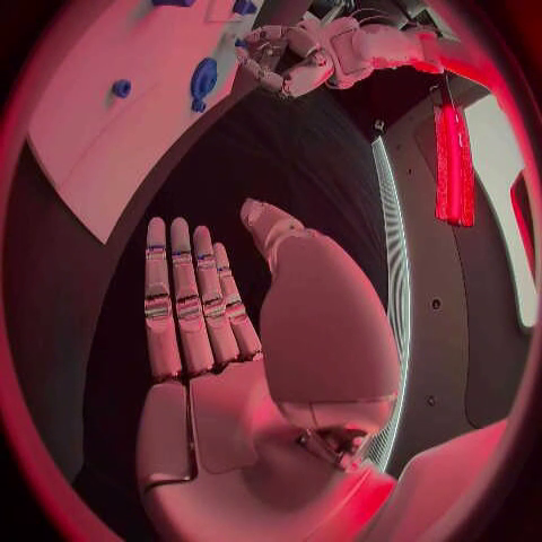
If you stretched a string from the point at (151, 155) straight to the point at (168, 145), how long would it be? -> Approximately 4.3 cm.
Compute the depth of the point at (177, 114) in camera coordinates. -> Depth: 16.9 cm.
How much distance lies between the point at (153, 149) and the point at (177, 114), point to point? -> Approximately 6.1 cm.
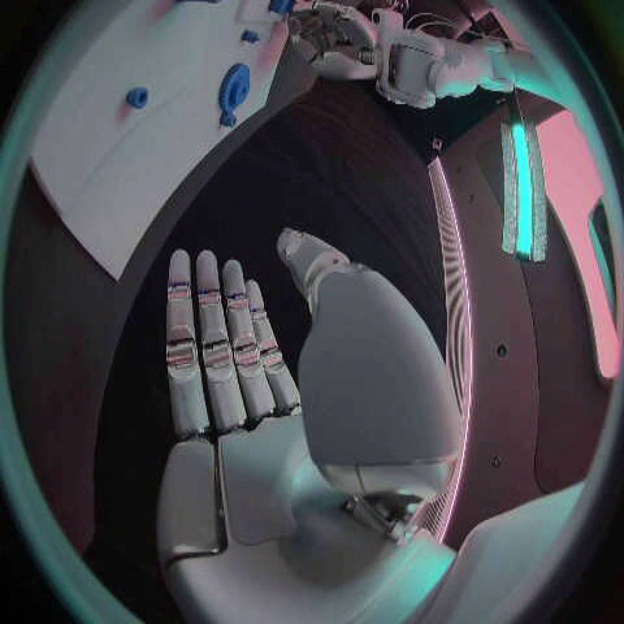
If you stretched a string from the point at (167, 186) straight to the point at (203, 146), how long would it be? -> Approximately 7.6 cm.
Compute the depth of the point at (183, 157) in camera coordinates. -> Depth: 16.4 cm.
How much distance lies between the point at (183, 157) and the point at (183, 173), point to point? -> Approximately 2.2 cm.
